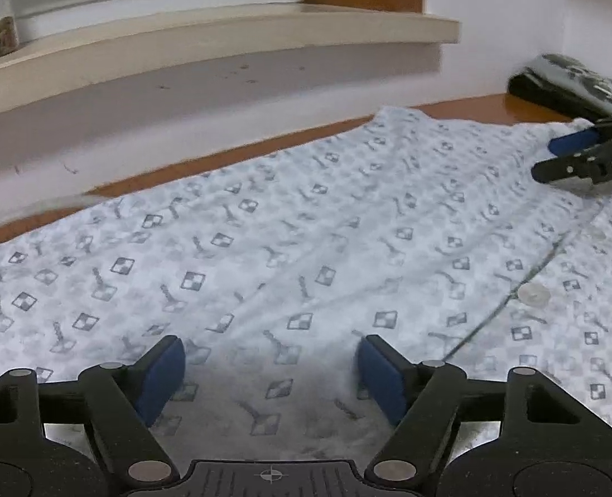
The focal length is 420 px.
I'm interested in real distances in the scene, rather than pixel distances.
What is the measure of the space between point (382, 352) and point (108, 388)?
84 millimetres

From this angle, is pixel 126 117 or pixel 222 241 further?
pixel 126 117

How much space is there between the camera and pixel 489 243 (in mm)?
236

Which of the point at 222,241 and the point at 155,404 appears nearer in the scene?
the point at 155,404

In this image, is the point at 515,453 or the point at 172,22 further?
the point at 172,22

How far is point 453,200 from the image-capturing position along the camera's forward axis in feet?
0.88

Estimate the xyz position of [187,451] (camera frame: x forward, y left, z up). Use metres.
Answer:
(0.123, 0.038, -0.068)

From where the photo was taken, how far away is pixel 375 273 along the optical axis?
20.7 centimetres

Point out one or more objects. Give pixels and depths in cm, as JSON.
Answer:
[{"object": "sill", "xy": [206, 33], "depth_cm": 23.7}, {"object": "shirt", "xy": [263, 257], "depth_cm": 21.0}]

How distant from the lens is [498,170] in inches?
12.25

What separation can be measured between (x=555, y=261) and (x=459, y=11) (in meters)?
0.38

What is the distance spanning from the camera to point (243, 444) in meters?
0.13

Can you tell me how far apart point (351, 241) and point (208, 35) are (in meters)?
0.16

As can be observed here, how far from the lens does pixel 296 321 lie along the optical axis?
179 mm

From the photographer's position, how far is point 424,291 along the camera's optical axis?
200 millimetres

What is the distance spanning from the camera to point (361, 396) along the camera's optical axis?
5.89 inches

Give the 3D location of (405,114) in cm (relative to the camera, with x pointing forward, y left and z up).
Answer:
(37.6, -9.7, 12.7)

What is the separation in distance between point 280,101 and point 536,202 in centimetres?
23.0
